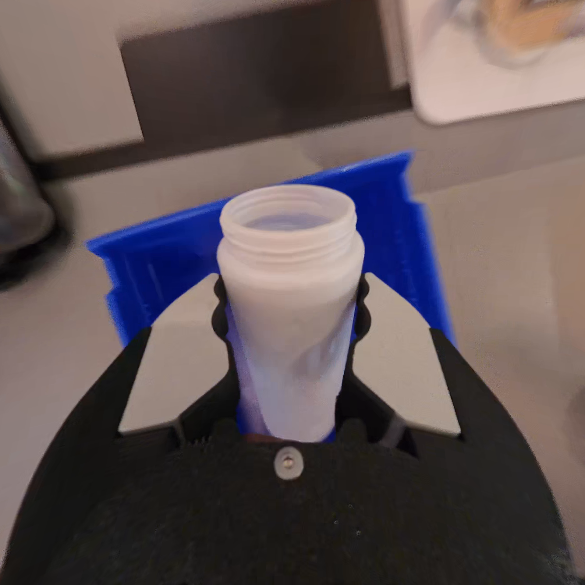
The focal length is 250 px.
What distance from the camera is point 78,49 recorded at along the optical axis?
0.763ft

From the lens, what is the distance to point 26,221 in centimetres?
21.2

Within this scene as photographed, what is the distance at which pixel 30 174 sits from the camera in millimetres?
217

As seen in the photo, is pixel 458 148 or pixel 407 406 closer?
pixel 407 406

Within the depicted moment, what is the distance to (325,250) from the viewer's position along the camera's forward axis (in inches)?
3.66

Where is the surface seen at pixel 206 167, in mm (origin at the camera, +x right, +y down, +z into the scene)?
(-87, -126, 248)

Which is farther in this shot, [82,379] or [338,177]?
[82,379]

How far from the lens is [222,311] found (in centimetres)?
10.4

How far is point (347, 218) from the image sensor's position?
0.308 ft

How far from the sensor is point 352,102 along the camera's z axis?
0.25 metres

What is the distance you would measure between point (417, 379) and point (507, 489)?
0.03 metres

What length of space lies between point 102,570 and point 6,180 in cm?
31.1

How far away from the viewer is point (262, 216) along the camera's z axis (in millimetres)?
122

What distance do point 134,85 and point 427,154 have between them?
30.0 cm

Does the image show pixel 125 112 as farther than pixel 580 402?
No

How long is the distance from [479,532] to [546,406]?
0.37m

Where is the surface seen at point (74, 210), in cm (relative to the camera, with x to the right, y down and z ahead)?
(-21.8, -8.1, 24.5)

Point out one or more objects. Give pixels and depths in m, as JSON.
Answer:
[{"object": "blue bin", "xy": [421, 246], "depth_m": 0.166}, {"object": "white bottle", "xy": [289, 285], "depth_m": 0.097}]
